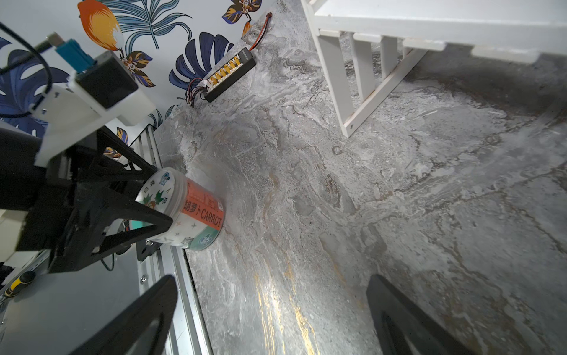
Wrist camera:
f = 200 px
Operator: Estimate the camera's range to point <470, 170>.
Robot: 177 mm
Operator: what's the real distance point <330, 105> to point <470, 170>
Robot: 172 mm
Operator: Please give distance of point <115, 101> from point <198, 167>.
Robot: 212 mm
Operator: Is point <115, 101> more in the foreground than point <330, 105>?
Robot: Yes
